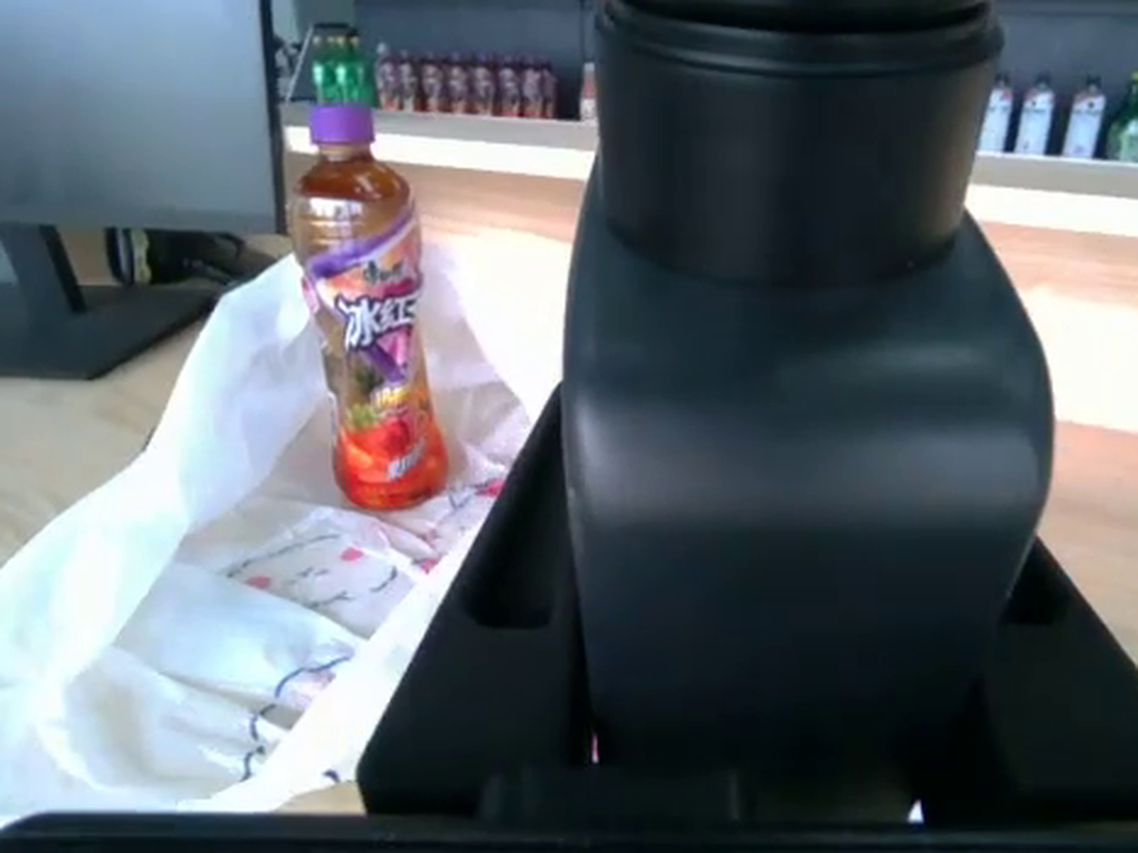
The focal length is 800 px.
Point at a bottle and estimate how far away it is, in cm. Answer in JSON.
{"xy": [354, 215], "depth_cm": 36.6}
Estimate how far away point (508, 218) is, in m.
0.65
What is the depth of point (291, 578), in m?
0.38
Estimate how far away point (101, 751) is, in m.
0.28
